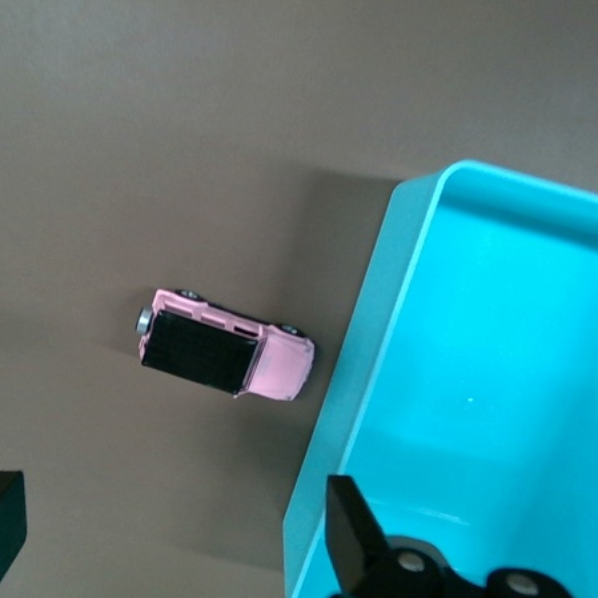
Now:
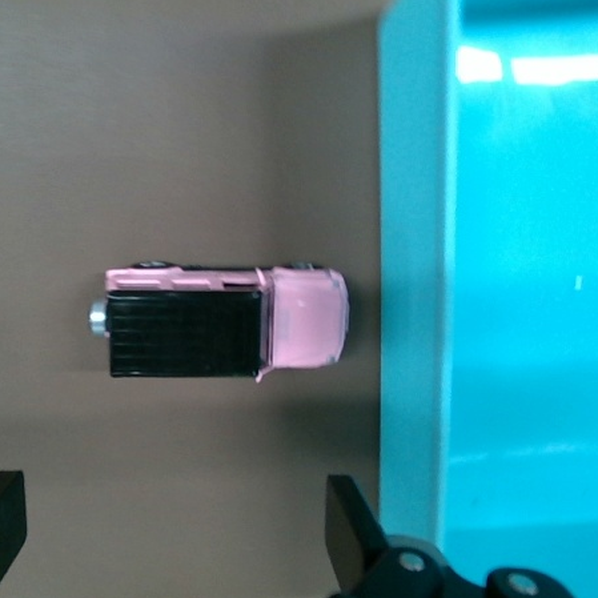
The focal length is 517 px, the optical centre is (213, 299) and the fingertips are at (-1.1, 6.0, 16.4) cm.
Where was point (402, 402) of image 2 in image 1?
[327, 437]
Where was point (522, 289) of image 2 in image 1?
[431, 391]
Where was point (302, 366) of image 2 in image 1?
[268, 397]
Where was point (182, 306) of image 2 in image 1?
[204, 335]
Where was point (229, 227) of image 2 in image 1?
[249, 285]
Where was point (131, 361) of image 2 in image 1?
[158, 359]
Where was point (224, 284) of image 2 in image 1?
[235, 327]
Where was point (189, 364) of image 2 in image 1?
[196, 373]
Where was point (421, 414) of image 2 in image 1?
[334, 451]
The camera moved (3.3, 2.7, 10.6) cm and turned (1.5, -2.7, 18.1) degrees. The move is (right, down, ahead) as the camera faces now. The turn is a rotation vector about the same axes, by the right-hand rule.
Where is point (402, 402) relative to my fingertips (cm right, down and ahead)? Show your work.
Same point in image 1: (327, 437)
Lens distortion: small
With the camera's turn undone = (327, 437) rotated by (-1.5, 2.7, -18.1) degrees = (394, 406)
Shift in x = 394 - 402 = -8 px, too small to triangulate
Depth by eye ≈ 24.6 cm
Right of the camera = (x - centre x) * depth / focal length = (402 - 213) * 24.6 / 517 = 9.0 cm
Down from the camera = (y - centre y) * depth / focal length = (402 - 299) * 24.6 / 517 = 4.9 cm
Offset = (right, down, depth) - fingertips = (9.0, 4.9, 24.6) - (-1.1, 6.0, 16.4) = (10.1, -1.1, 8.2) cm
Would the fingertips close on that exact spot? no
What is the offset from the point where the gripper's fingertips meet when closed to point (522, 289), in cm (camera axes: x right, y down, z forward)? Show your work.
Same point in image 1: (431, 391)
Lens distortion: small
With the camera's turn undone = (431, 391) rotated by (-1.5, 2.7, -18.1) degrees = (481, 329)
Shift in x = 481 - 522 = -41 px
Pixels from centre = 481 - 213 = 268 px
Depth = (focal length * move right - pixels from centre * move ahead) / shift = (517 * 3.3 - 268 * 10.6) / (-41) = (1706.1 - 2840.8) / (-41) = -1134.7 / (-41) = 27.7 cm
Right of the camera ≈ 16.8 cm
Down from the camera ≈ -0.5 cm
Offset = (right, down, depth) - fingertips = (16.8, -0.5, 27.7) - (-1.1, 6.0, 16.4) = (17.9, -6.5, 11.3) cm
Would the fingertips close on that exact spot? no
